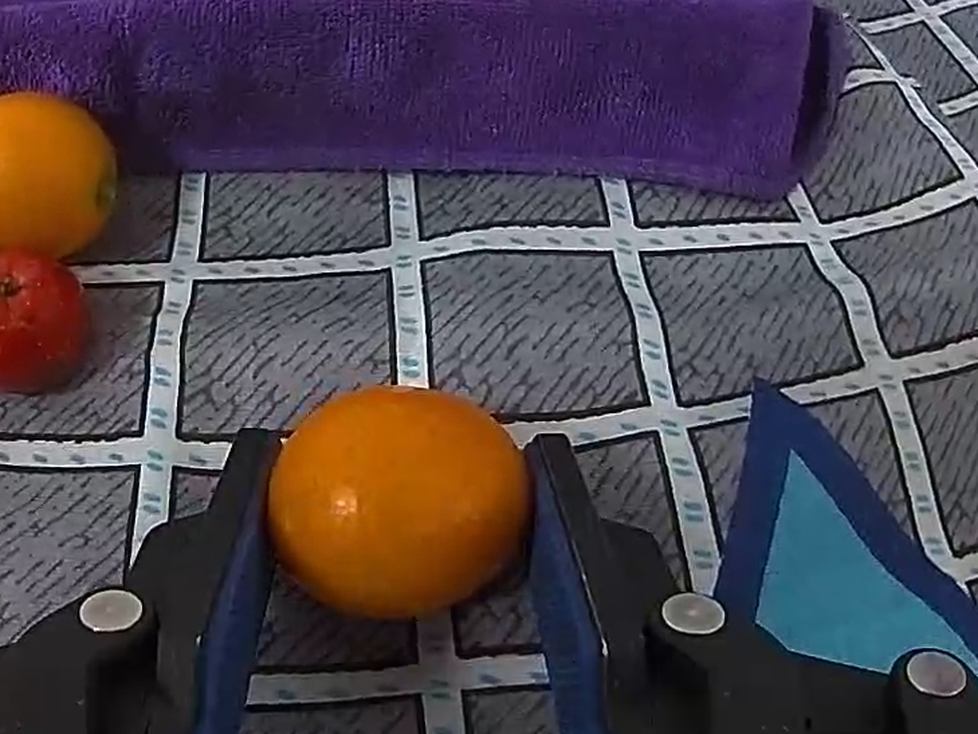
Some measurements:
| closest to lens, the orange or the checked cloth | The orange. |
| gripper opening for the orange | 3.4 cm. |
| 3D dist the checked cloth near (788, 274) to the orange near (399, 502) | 9.5 cm. |
